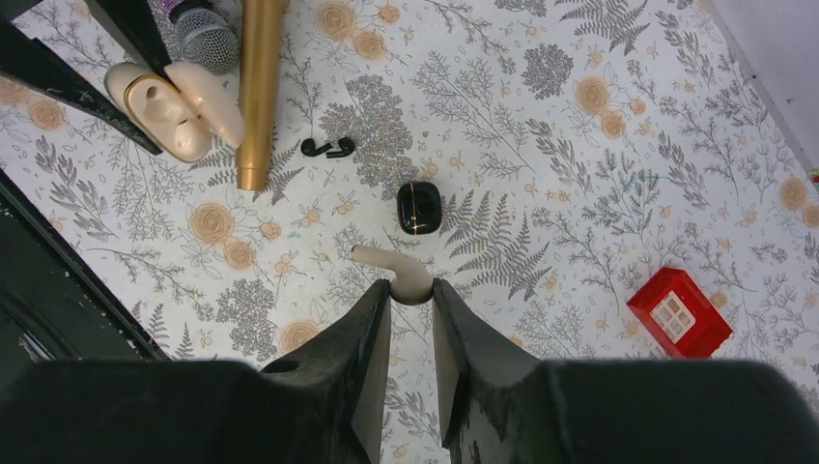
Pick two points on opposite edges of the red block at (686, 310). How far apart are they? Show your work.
True size ~ 7.2 cm
Opposite edges: (655, 338), (704, 296)
Apparent size = sqrt((704 - 655)**2 + (338 - 296)**2) = 65 px
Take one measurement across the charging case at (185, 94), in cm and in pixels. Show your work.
True size ~ 4.2 cm
Opposite edges: (148, 133), (208, 71)
Apparent size = sqrt((208 - 148)**2 + (133 - 71)**2) = 86 px
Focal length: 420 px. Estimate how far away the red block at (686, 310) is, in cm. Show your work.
Distance from the camera = focal length * true size / apparent size = 420 * 7.2 / 65 = 46.5 cm
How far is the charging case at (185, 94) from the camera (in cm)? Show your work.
Distance from the camera = focal length * true size / apparent size = 420 * 4.2 / 86 = 20.5 cm
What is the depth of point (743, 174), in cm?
49.8
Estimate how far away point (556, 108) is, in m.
0.459
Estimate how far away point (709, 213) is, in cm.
49.3
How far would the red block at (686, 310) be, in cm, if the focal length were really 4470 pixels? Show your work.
Distance from the camera = focal length * true size / apparent size = 4470 * 7.2 / 65 = 495.1 cm
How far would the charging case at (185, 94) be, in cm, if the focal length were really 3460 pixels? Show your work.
Distance from the camera = focal length * true size / apparent size = 3460 * 4.2 / 86 = 169.0 cm
